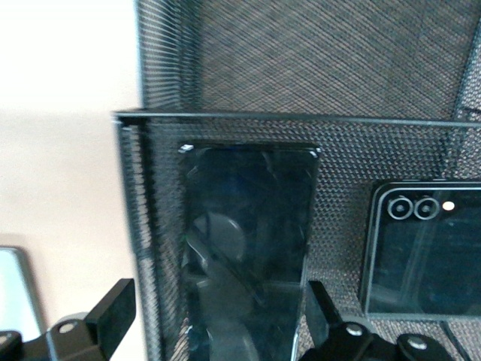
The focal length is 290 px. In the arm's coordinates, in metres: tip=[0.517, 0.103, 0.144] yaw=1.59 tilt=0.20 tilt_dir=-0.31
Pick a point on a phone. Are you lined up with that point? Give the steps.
Phone: at (422, 271)
Going straight down, the gripper lands at: (226, 270)
Gap right in the image ≈ 0.111 m
Gap up in the image ≈ 0.009 m
Image right, in the arm's axes = (cos(yaw), sin(yaw)) = (cos(1.59), sin(1.59)) = (-0.019, 1.000)
Image up, in the arm's axes = (-sin(yaw), cos(yaw)) = (-1.000, -0.019)
Move = gap right · image right + gap up · image up = 0.111 · (-0.019, 1.000) + 0.009 · (-1.000, -0.019) = (-0.011, 0.111) m
New position = tip + move = (0.517, 0.103) + (-0.011, 0.111) = (0.506, 0.214) m
Distance to move = √((-0.011)² + 0.111²) = 0.112 m
Lined up (within 0.02 m)? 0.112 ≥ 0.02, so no
